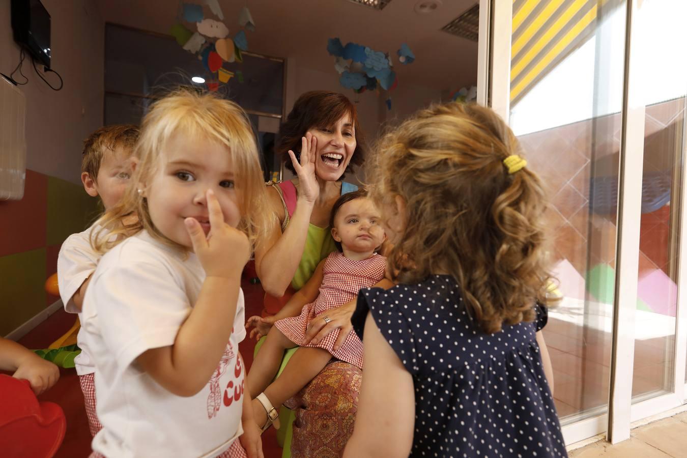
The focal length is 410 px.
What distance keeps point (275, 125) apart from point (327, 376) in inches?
218

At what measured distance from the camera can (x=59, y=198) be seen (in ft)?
12.0

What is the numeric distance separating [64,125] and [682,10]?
4671 millimetres

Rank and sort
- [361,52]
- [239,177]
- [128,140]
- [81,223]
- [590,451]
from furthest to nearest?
[81,223]
[361,52]
[590,451]
[128,140]
[239,177]

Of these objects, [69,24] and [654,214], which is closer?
[654,214]

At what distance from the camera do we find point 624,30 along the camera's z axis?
5.92 ft

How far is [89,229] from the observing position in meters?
1.00

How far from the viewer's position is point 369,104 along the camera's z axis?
6.79m

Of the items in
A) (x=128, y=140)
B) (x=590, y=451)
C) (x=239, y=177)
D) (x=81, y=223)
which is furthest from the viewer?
(x=81, y=223)

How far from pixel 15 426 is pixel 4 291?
1.98 m

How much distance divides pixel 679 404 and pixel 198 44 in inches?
171

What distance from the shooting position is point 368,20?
479cm

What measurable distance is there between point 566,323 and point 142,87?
5.85 meters

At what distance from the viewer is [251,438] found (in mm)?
901

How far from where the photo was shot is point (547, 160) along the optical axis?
5.71 feet

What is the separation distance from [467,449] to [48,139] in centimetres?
391

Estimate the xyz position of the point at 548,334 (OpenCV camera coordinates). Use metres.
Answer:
(0.91, 0.47, 1.81)

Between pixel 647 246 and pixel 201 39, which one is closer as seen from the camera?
pixel 647 246

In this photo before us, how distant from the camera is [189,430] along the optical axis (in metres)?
0.70

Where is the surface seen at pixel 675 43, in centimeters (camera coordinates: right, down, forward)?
(169, -95, 208)

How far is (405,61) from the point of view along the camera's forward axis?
4047 millimetres

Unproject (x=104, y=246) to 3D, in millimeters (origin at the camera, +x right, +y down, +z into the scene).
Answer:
(-491, 36, 834)

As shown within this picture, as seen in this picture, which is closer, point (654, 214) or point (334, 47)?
point (654, 214)
